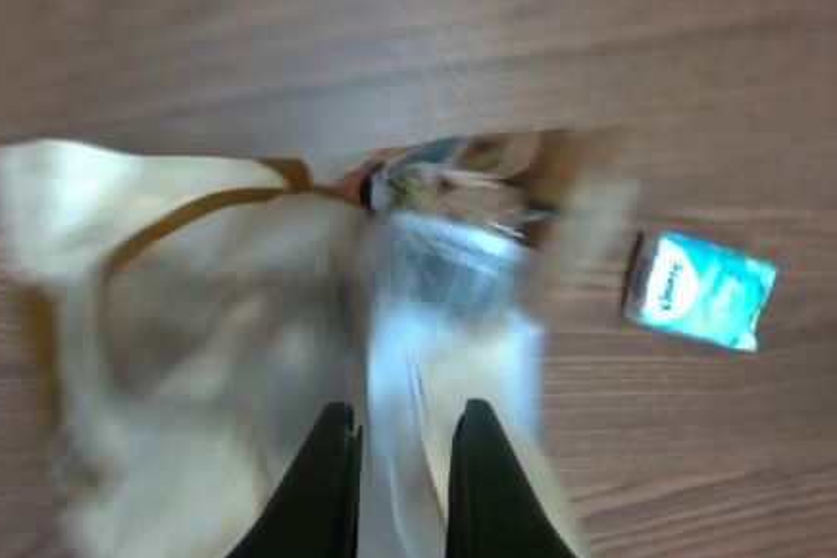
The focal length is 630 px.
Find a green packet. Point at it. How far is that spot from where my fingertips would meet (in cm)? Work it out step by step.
Where the fingertips would meet: pixel (370, 440), depth ≈ 9.5 cm
Green packet: pixel (697, 285), depth ≈ 35.0 cm
Forward = object depth − fingertip depth = 35.0 − 9.5 = 25.5 cm
Right of the fingertips ≈ 18.1 cm
Down from the fingertips ≈ 0.3 cm
Total distance = √(forward² + right² + down²) = √(25.5² + 18.1² + 0.3²) = 31.3 cm
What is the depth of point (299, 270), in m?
0.339
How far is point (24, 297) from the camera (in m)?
0.329
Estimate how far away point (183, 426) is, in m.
0.338
